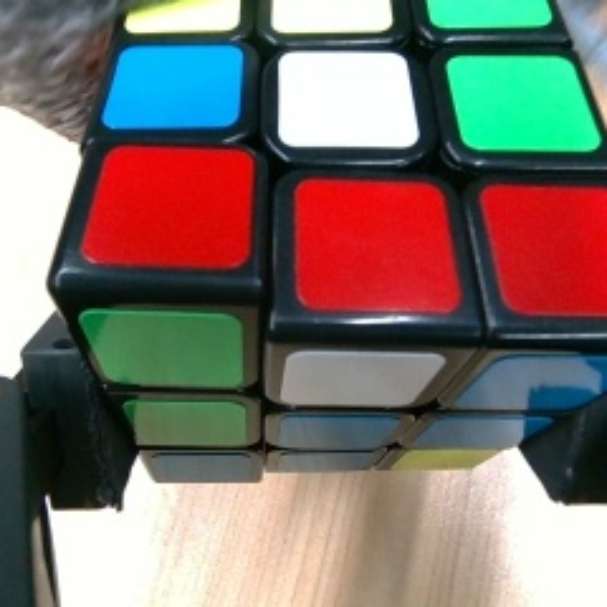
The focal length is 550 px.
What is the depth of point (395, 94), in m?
0.07
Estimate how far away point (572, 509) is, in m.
0.13
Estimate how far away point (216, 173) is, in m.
0.07
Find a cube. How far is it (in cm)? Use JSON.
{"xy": [155, 271], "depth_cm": 5.8}
